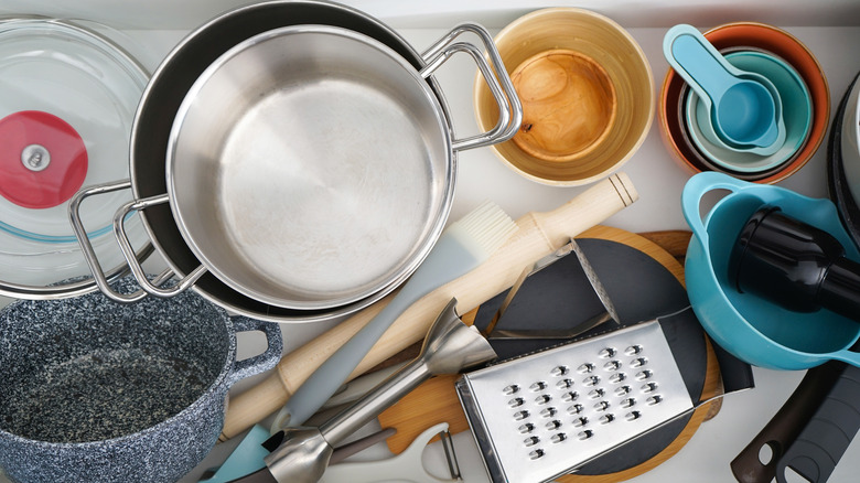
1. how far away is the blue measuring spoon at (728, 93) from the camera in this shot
About 0.764 m from the camera.
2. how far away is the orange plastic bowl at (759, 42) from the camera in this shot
About 0.769 m from the camera.
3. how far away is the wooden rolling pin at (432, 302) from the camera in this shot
About 0.760 m from the camera.
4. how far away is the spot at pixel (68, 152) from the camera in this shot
About 0.729 m from the camera.
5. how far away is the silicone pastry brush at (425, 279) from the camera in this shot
About 0.734 m from the camera.
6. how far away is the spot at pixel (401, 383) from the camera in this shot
About 0.736 m from the camera.
